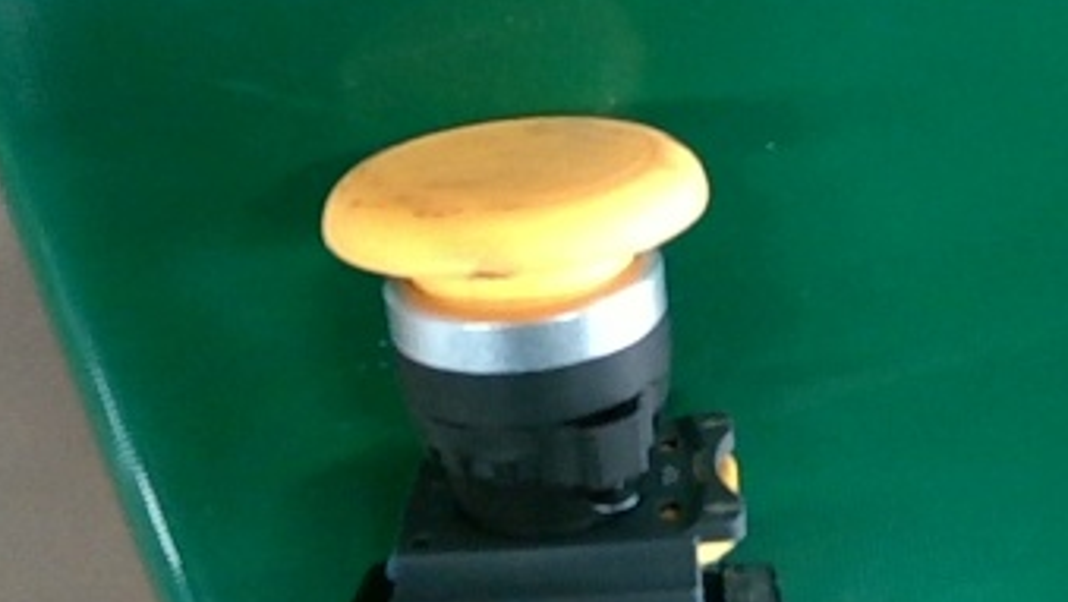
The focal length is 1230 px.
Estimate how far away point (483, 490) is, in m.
0.12
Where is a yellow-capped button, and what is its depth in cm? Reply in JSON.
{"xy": [508, 219], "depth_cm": 11.4}
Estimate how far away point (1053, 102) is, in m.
0.15
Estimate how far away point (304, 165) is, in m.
0.14
